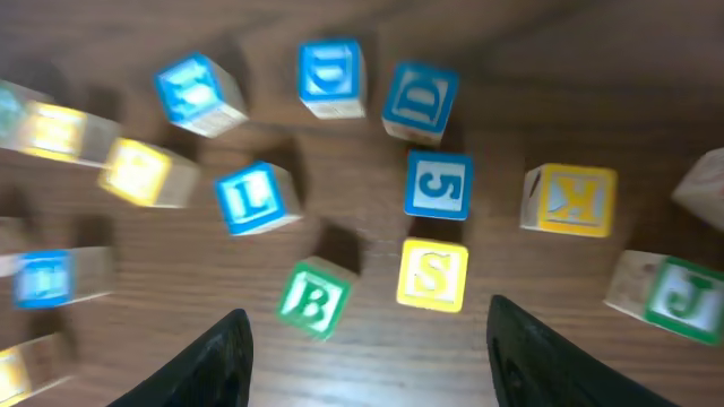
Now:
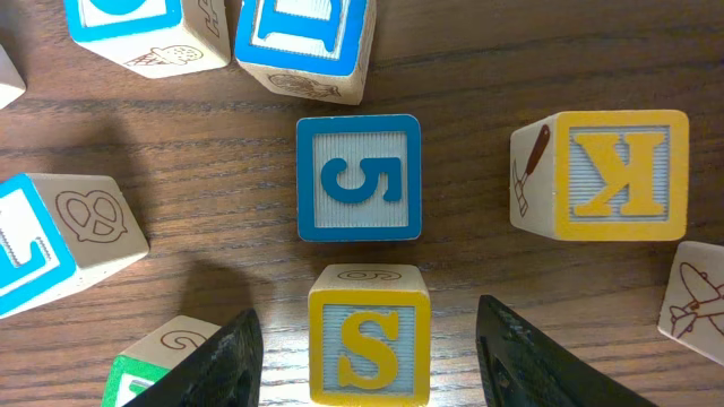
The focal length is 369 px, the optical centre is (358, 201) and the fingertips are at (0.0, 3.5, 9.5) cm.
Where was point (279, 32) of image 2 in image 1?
[407, 108]
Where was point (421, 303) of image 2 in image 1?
[463, 252]
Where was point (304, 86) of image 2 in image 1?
[411, 134]
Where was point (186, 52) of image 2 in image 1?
[349, 109]
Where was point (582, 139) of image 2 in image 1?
[557, 179]
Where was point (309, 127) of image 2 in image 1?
[416, 156]
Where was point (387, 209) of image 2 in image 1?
[451, 202]
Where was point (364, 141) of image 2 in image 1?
[444, 166]
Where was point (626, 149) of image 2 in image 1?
[580, 187]
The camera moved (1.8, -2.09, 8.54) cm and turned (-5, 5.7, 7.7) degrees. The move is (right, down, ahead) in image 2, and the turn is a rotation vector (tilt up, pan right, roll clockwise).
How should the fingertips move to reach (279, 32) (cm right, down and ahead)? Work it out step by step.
In image 1: (407, 108)
Lens distortion: small
With the camera's turn undone = (407, 108) rotated by (5, -5.7, -7.7) degrees = (356, 70)
Shift in x = 356 − 279 = 77 px
Pixels from centre = 356 − 358 = -2 px
Depth = (focal length × move right − pixels from centre × move ahead) / shift = (369 × 1.8 − (-2) × 8.54) / 77 = (664.2 − (-17.08)) / 77 = 681.28 / 77 = 8.8 cm
Right of the camera = (x − centre x) × depth / focal length = (279 − 358) × 8.8 / 369 = -1.9 cm
Down from the camera = (y − centre y) × depth / focal length = (32 − 201) × 8.8 / 369 = -4.0 cm
Offset = (right, down, depth) − fingertips = (-1.9, -4.0, 8.8) − (0.0, 3.5, 9.5) = (-1.9, -7.5, -0.7) cm
Would the fingertips close on that exact spot? no
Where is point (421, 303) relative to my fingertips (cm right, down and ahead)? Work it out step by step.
In image 1: (463, 252)
Lens distortion: small
With the camera's turn undone = (463, 252) rotated by (5, -5.7, -7.7) degrees = (427, 207)
Shift in y = 207 − 303 = -96 px
Pixels from centre = 207 − 201 = 6 px
Depth = (focal length × move down − pixels from centre × move ahead) / shift = (369 × (-2.09) − 6 × 8.54) / (-96) = (-771.21 − 51.24) / (-96) = -822.45 / (-96) = 8.6 cm
Right of the camera = (x − centre x) × depth / focal length = (421 − 358) × 8.6 / 369 = 1.5 cm
Down from the camera = (y − centre y) × depth / focal length = (303 − 201) × 8.6 / 369 = 2.4 cm
Offset = (right, down, depth) − fingertips = (1.5, 2.4, 8.6) − (0.0, 3.5, 9.5) = (1.5, -1.1, -0.9) cm
Would the fingertips close on that exact spot? maybe
